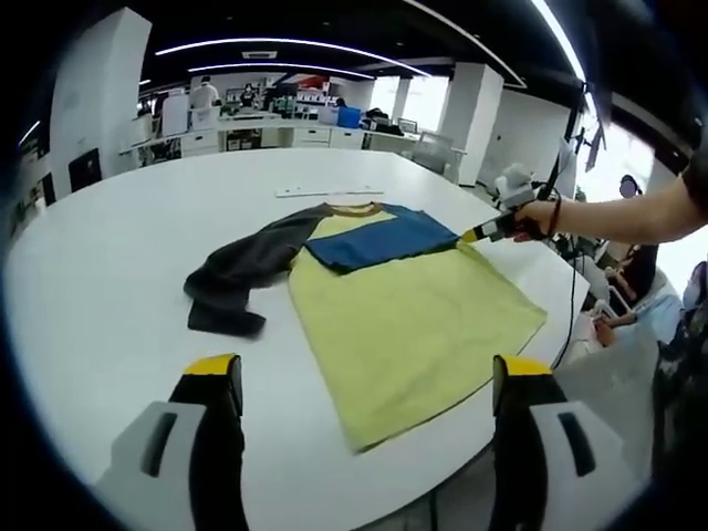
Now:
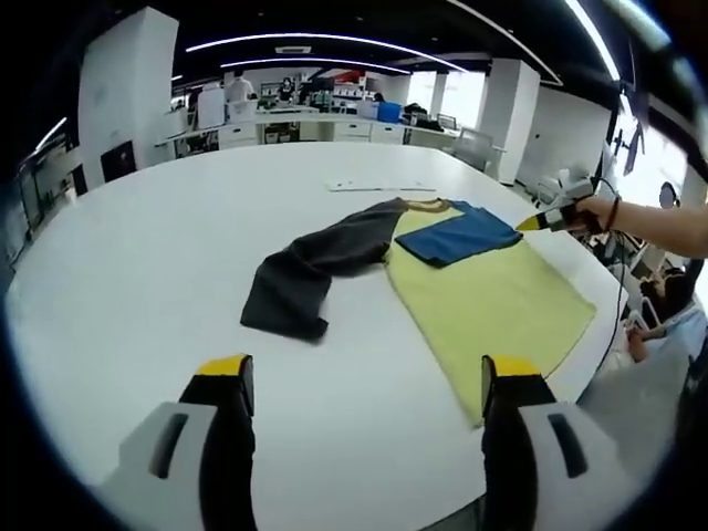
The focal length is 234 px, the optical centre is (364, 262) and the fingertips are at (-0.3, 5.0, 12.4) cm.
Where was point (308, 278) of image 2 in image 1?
[226, 287]
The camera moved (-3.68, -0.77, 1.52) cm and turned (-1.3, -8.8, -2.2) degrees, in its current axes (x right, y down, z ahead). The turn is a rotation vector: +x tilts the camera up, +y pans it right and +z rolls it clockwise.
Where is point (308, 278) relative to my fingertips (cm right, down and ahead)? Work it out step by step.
Match in image 1: (226, 287)
Lens distortion: too large to triangulate
Depth ≈ 27.4 cm
Right of the camera = (x − centre x) × depth / focal length = (308 − 364) × 27.4 / 234 = -6.6 cm
Down from the camera = (y − centre y) × depth / focal length = (278 − 262) × 27.4 / 234 = 1.9 cm
Offset = (right, down, depth) − fingertips = (-6.6, 1.9, 27.4) − (-0.3, 5.0, 12.4) = (-6.3, -3.1, 15.0) cm
Between the fingers? no
